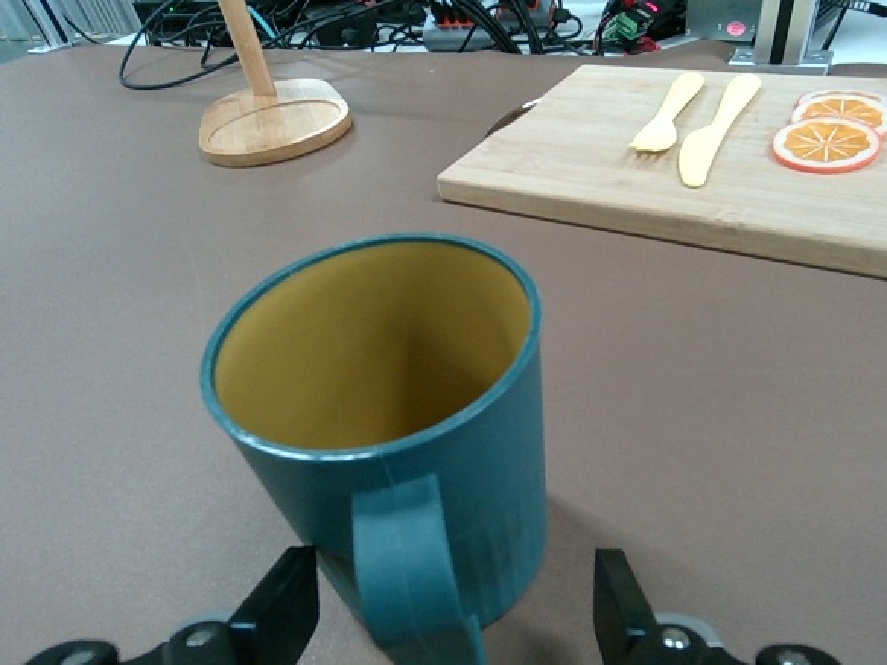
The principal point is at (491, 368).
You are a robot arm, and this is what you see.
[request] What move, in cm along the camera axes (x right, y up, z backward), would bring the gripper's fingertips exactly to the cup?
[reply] (-2.9, 5.9, -2.7)
